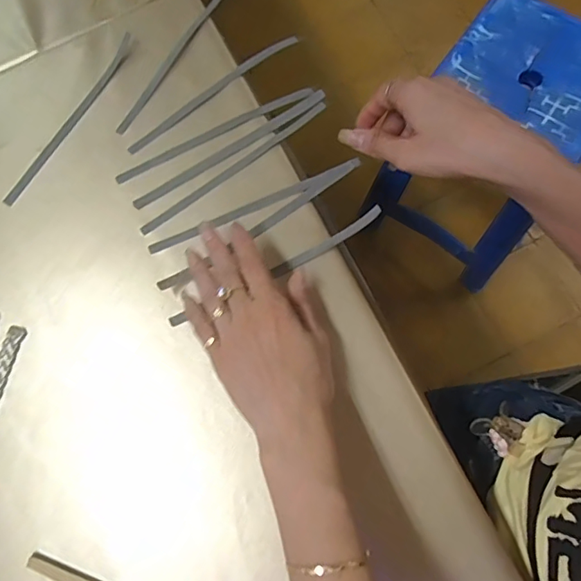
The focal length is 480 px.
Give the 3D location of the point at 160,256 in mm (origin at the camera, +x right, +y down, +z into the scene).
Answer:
(-108, -28, 403)

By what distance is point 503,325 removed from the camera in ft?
3.55

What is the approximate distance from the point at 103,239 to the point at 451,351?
0.92 metres

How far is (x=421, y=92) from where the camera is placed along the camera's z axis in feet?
1.10

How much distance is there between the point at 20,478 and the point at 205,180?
0.28m

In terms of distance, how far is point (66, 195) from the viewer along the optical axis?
0.41m

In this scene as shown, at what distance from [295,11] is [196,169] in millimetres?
1313

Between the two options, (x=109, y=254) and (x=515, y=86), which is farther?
(x=515, y=86)

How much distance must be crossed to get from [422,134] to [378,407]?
0.647 feet

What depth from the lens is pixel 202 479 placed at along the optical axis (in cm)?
36.2

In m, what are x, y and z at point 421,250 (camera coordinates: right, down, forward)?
(0.292, -0.090, 1.078)

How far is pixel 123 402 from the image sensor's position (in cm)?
38.4

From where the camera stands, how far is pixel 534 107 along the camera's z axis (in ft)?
2.46

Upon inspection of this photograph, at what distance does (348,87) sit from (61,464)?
1176mm

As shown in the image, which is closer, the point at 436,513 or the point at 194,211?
the point at 436,513

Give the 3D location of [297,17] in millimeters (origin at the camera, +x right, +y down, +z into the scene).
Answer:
(21, -841, 1487)

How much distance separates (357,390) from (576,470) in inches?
6.33

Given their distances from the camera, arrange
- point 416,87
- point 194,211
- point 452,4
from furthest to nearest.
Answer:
point 452,4, point 194,211, point 416,87

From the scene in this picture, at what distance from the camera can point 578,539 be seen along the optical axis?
0.32 metres

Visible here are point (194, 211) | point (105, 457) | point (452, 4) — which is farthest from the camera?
point (452, 4)

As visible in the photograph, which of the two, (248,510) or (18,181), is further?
(18,181)

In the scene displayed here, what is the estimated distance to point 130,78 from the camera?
1.460ft

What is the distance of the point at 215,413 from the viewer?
376 mm
